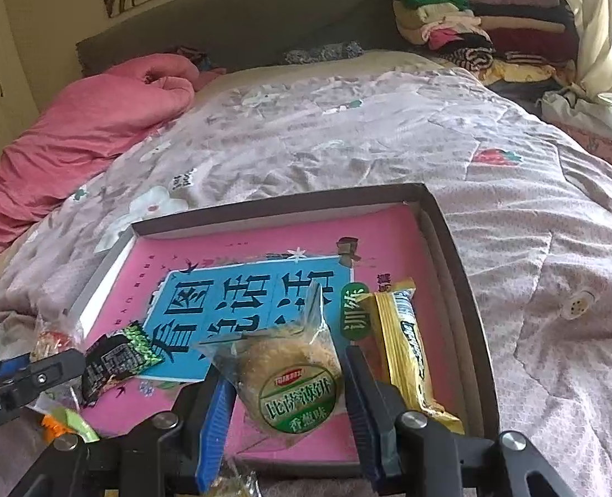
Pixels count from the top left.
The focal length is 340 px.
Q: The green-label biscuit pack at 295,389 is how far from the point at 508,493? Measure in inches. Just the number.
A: 2.7
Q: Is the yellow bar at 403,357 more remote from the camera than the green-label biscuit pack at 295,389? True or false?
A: true
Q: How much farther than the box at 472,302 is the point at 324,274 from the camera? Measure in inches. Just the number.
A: 3.3
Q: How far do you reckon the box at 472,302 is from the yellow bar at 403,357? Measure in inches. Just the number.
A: 2.1
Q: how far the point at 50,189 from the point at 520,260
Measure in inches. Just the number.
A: 31.5
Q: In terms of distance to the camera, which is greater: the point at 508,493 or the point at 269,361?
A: point at 269,361
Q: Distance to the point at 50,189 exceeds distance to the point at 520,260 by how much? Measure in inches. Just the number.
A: 14.2
